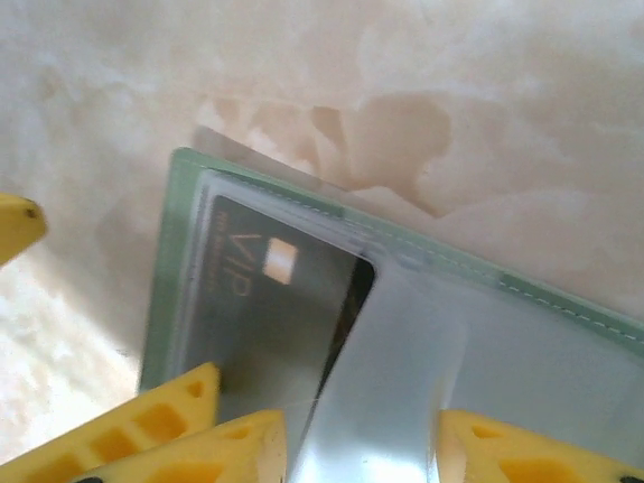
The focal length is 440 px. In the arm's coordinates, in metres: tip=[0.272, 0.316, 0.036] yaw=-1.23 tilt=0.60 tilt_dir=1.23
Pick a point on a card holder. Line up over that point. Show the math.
Card holder: pixel (584, 351)
Spot straight below the gripper: (400, 396)
Error right in the picture ≈ 0.041 m
Error up in the picture ≈ 0.016 m
Picture right, in the arm's axes = (cos(yaw), sin(yaw)) = (cos(-1.23), sin(-1.23)) = (0.334, -0.942)
Picture up, in the arm's axes = (-sin(yaw), cos(yaw)) = (0.942, 0.334)
Move = error right · picture right + error up · picture up = 0.041 · (0.334, -0.942) + 0.016 · (0.942, 0.334) = (0.029, -0.033) m
Target = tip + move = (0.272, 0.316) + (0.029, -0.033) = (0.301, 0.283) m
Length of the move = √(0.029² + (-0.033)²) = 0.044 m
Lined up before moving (within 0.02 m)? 0.044 ≥ 0.02, so no
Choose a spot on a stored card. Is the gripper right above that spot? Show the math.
Stored card: pixel (269, 316)
Spot straight below the gripper: (400, 396)
Error right in the picture ≈ -0.037 m
Error up in the picture ≈ 0.018 m
Picture right, in the arm's axes = (cos(yaw), sin(yaw)) = (cos(-1.23), sin(-1.23)) = (0.334, -0.942)
Picture up, in the arm's axes = (-sin(yaw), cos(yaw)) = (0.942, 0.334)
Move = error right · picture right + error up · picture up = -0.037 · (0.334, -0.942) + 0.018 · (0.942, 0.334) = (0.005, 0.041) m
Target = tip + move = (0.272, 0.316) + (0.005, 0.041) = (0.277, 0.357) m
Length of the move = √(0.005² + 0.041²) = 0.041 m
Lined up (within 0.02 m)? 0.041 ≥ 0.02, so no
